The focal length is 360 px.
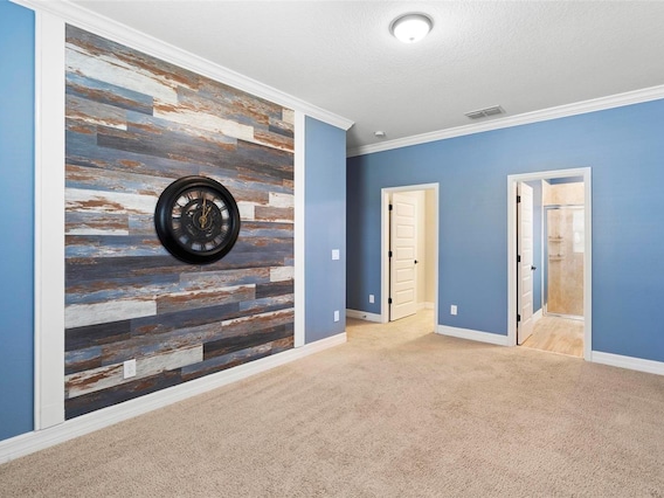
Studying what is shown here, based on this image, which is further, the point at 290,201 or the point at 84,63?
the point at 290,201

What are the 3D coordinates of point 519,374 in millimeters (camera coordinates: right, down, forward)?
(1820, 1216, 3486)

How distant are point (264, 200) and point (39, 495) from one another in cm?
261

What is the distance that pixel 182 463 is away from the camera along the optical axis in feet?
7.10

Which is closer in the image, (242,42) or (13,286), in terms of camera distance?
(13,286)

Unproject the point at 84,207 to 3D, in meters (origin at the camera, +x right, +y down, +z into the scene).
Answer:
(-1.67, -0.28, 2.51)

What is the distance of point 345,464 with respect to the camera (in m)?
2.13

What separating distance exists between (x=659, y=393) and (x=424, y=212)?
469 cm

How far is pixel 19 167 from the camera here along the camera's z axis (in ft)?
7.43

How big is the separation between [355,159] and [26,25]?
4364mm

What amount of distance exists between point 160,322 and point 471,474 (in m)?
2.41

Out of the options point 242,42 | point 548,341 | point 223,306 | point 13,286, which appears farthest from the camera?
point 548,341

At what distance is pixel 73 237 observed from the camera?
2.47m

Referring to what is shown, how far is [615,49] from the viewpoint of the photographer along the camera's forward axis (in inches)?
109

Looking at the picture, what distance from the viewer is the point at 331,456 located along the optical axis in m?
2.21

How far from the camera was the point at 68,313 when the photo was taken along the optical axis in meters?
2.44

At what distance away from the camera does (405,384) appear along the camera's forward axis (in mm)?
3298

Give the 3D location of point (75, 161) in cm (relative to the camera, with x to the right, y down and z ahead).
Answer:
(-170, -58, 247)

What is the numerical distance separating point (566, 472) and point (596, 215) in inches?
113

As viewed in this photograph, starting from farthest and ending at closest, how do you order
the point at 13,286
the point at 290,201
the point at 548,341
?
1. the point at 548,341
2. the point at 290,201
3. the point at 13,286

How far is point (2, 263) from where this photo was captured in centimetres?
221

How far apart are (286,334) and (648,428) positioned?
120 inches

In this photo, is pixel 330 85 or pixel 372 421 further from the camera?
pixel 330 85
